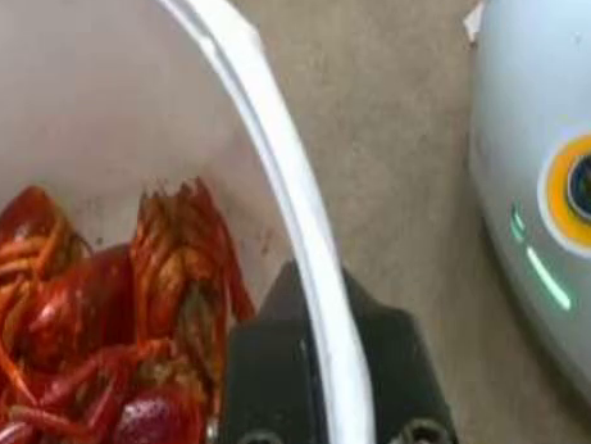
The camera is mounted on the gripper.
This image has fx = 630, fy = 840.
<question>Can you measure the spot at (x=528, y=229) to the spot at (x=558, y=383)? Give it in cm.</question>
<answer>around 21.2 centimeters</answer>
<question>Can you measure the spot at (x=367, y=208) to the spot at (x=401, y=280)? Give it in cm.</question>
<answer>around 9.8 centimeters</answer>
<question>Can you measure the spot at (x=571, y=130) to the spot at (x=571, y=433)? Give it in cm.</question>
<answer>around 29.2 centimeters</answer>
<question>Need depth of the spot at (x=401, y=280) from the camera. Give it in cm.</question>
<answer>around 85.9 centimeters</answer>
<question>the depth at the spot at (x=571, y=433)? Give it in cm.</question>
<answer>around 73.8 centimeters</answer>
